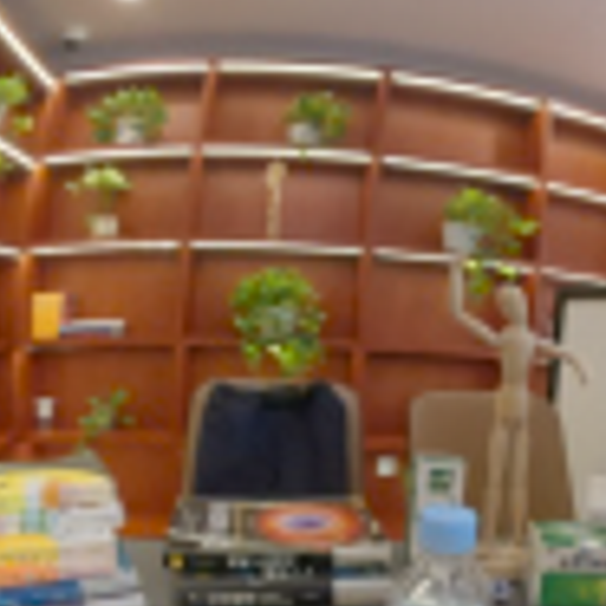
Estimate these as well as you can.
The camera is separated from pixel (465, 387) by 265.6cm.
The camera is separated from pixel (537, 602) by 46.3cm.
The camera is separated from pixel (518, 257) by 263.6cm.
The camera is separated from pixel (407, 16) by 228.5cm.
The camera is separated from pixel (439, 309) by 268.1cm.
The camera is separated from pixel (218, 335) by 263.8cm.
